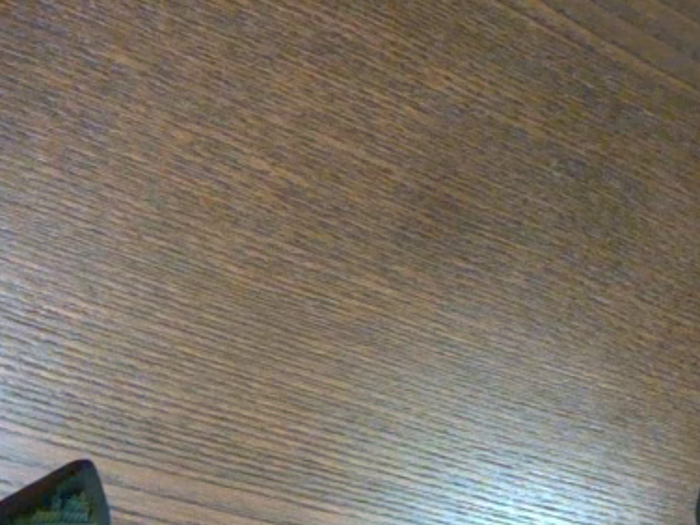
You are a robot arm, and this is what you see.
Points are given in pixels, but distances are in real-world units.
How far would I have to move to get from pixel (511, 287) to pixel (477, 17) in a straight line? Tell me briefly.
Close to 0.07m.
Estimate how far from the lens pixel (265, 159) is. Tell me briefly.
0.15m.
Tell me which of pixel (477, 17) and pixel (283, 425) is more distant from the lens. Tell me briefly.
It's pixel (283, 425).
From where this photo was taken, how far away is pixel (228, 118)? Tell me briefly.
Approximately 0.15m.
What's the z-distance of pixel (92, 161) from the camera? Tell me briefly.
Estimated at 0.15m.
Need depth of pixel (511, 287) from the camera. Tell me briefly.
That's 0.16m.
Say the depth of pixel (488, 278). Tell me briefly.
Looks like 0.16m.
